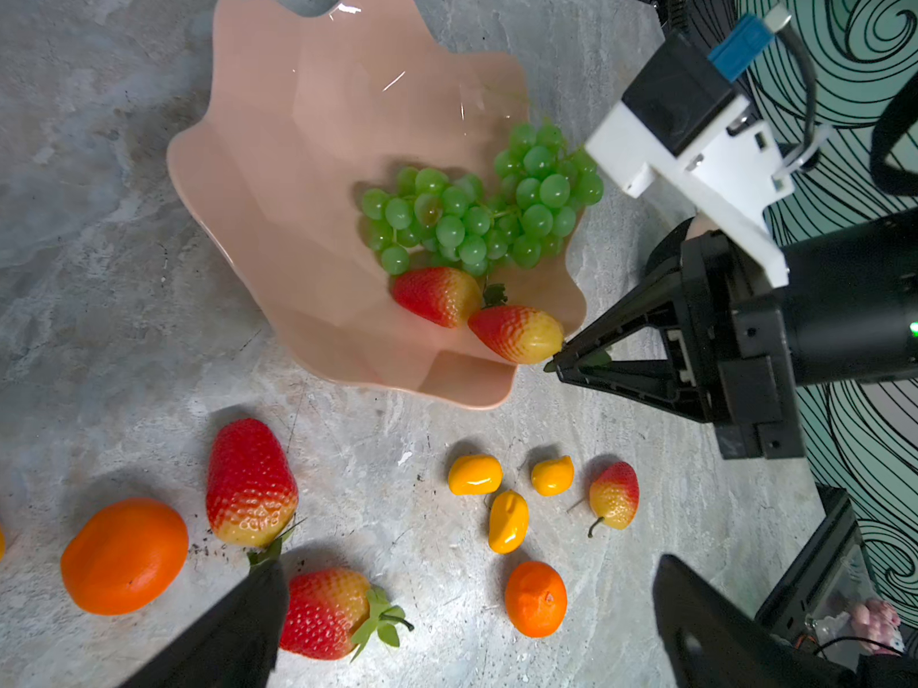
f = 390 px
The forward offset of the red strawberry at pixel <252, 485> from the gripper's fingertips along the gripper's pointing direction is 79 millimeters.
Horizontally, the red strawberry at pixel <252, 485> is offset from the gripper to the left.
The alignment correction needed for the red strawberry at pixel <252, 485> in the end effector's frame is 107 millimeters to the left and 52 millimeters down.
